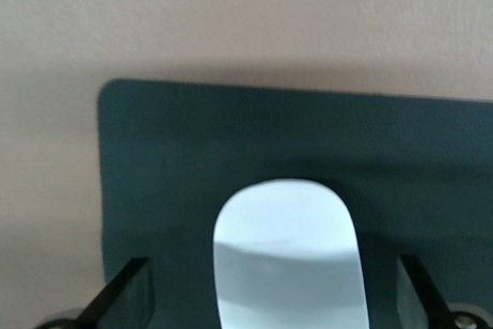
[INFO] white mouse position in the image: (290,275)
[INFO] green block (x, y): can't see any green block
